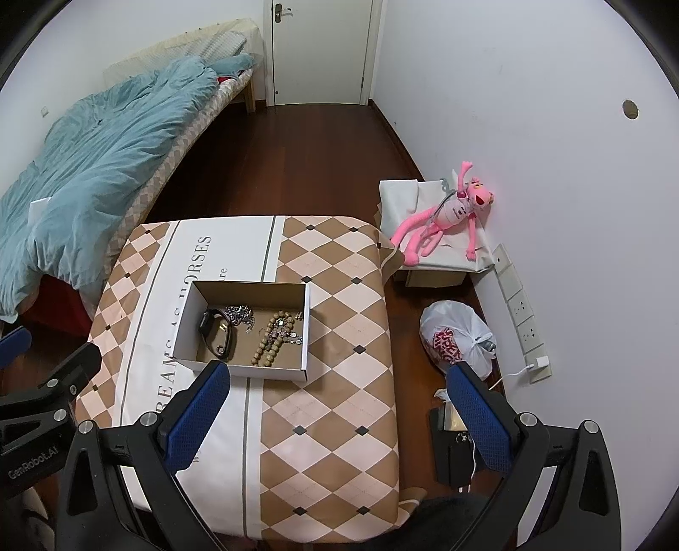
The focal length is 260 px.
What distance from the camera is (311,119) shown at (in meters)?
1.76

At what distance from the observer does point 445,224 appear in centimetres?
84.1

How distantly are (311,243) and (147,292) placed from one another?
33.3cm

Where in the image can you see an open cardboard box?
[303, 330]

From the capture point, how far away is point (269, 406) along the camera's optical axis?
0.33 meters

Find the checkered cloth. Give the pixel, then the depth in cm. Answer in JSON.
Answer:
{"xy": [340, 382], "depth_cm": 35.4}

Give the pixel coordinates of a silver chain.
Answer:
(240, 316)

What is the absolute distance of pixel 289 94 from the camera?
1.85 meters

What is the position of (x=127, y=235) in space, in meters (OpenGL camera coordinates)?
(-0.559, 0.142, -0.522)

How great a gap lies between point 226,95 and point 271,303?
1411 millimetres

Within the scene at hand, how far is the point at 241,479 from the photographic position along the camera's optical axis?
26.7cm

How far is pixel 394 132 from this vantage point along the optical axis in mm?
1562

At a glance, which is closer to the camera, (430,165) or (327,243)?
(327,243)

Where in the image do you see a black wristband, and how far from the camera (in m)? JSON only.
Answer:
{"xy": [217, 334], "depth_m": 0.374}

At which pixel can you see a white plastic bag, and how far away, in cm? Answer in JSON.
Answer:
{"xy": [457, 339], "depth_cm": 67.6}

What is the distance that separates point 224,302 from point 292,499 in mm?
313

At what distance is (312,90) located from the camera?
184.8cm

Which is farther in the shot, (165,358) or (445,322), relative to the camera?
(445,322)

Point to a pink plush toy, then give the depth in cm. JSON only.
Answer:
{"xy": [445, 215], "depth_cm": 82.4}

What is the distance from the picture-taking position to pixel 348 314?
41.0 centimetres

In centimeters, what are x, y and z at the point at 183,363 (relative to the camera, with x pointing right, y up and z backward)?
(-20.7, -10.1, -29.8)

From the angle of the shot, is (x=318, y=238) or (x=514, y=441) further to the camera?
(x=318, y=238)

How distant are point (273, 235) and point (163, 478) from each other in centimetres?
47.8
